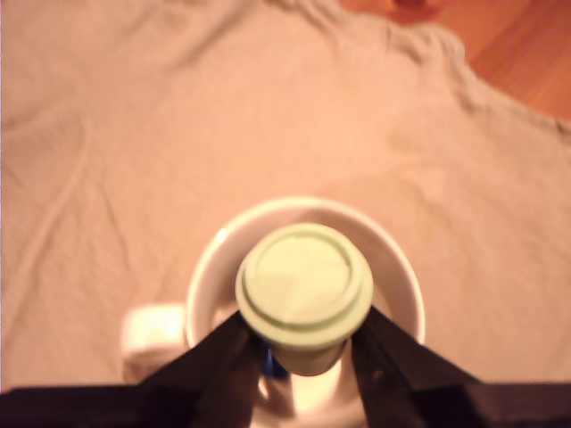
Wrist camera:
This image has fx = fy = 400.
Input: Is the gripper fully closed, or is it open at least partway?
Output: It is open partway, with its fingers apart on either side of a pale green-topped object.
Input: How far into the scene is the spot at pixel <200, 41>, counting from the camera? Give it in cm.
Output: 27.7
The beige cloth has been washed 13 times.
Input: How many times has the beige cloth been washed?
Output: It has been washed 13 times.
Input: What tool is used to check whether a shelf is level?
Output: A spirit level
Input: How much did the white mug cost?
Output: The photo doesn't show the mug's price, so I can't tell.
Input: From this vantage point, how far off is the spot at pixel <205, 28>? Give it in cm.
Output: 28.0
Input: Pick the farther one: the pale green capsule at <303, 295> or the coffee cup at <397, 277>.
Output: coffee cup
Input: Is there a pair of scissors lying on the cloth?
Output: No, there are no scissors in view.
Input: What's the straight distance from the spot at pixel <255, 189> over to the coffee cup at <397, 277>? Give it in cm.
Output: 11.5
